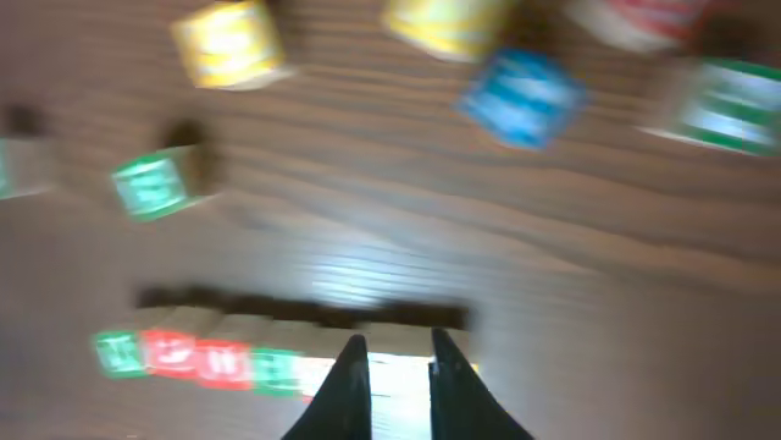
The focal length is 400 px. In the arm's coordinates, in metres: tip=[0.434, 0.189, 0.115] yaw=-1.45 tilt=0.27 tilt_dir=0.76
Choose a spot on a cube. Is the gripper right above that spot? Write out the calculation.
Cube: at (521, 102)
Spot straight below the gripper: (424, 236)
Offset right in the picture ≈ 0.040 m
Offset up in the picture ≈ 0.067 m
Picture right, in the arm's axes = (cos(yaw), sin(yaw)) = (cos(-1.45), sin(-1.45)) = (0.121, -0.993)
Picture up, in the arm's axes = (-sin(yaw), cos(yaw)) = (0.993, 0.121)
Move = offset right × picture right + offset up × picture up = 0.040 × (0.121, -0.993) + 0.067 × (0.993, 0.121) = (0.071, -0.032) m
New position = tip + move = (0.434, 0.189) + (0.071, -0.032) = (0.505, 0.157) m
Length of the move = √(0.071² + (-0.032)²) = 0.078 m
Lined up (within 0.02 m)? 0.078 ≥ 0.02, so no
